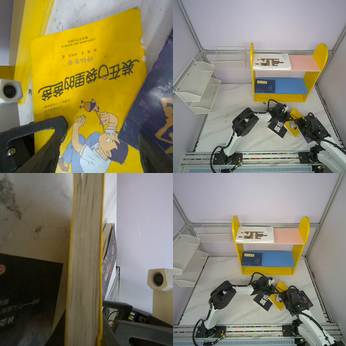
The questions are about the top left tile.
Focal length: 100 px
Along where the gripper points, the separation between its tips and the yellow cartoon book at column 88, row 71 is 5 centimetres.
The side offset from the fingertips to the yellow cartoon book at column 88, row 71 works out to 1 centimetre left.
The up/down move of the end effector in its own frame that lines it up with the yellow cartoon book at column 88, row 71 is 5 centimetres up.
